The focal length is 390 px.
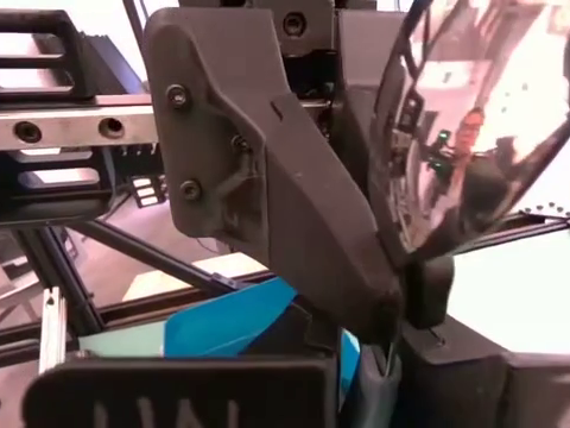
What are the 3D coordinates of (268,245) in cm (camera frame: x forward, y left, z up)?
(7.9, 0.3, -0.6)

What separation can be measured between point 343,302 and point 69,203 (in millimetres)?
95

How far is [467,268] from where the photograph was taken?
524mm

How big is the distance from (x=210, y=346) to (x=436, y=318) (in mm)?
476

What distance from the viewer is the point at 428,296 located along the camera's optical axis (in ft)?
0.21

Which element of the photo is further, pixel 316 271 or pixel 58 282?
pixel 58 282

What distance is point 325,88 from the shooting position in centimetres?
11.3

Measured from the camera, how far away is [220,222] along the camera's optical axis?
0.10 meters

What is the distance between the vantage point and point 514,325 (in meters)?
0.41

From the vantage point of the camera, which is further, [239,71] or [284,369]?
[239,71]

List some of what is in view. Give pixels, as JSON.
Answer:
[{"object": "shiny silver metal spoon", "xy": [500, 119]}]

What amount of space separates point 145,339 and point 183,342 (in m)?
0.09

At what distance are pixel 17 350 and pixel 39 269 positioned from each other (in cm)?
15.1

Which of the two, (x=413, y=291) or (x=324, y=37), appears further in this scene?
(x=324, y=37)

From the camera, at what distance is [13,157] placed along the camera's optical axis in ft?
0.39

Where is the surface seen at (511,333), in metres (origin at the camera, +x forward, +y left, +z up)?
(0.403, -0.248, -0.131)

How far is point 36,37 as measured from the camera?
0.11 meters

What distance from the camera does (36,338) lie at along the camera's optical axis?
600 mm
